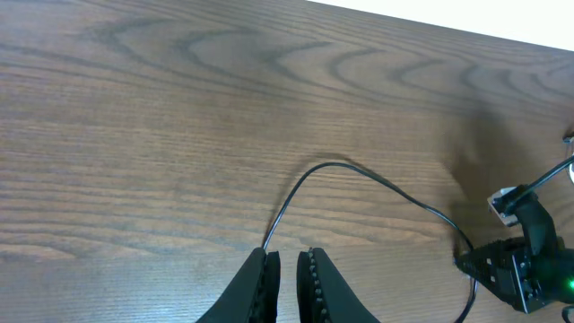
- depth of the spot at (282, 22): 41.0 cm.
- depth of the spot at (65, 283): 28.8 cm.
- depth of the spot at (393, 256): 39.1 cm.
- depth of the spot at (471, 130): 46.9 cm.
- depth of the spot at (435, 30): 48.7 cm.
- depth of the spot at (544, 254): 30.9 cm.
